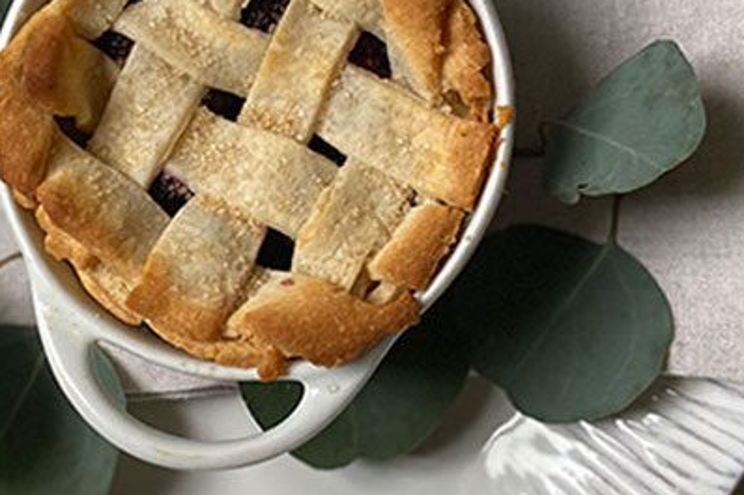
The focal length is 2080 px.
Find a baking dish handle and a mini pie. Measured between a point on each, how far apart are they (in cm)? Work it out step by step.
Baking dish handle: pixel (172, 447), depth ≈ 44.5 cm
Mini pie: pixel (249, 116), depth ≈ 44.9 cm
Difference across the image ≈ 7.3 cm
Depth difference = 44.9 - 44.5 = 0.4 cm
Straight-line distance = √(difference across the image² + depth difference²) = √(7.3² + 0.4²) = 7.3 cm
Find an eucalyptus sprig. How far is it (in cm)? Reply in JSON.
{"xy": [51, 467], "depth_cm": 49.6}
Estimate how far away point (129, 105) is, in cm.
44.7
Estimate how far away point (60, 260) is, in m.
0.453
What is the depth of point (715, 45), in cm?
47.3
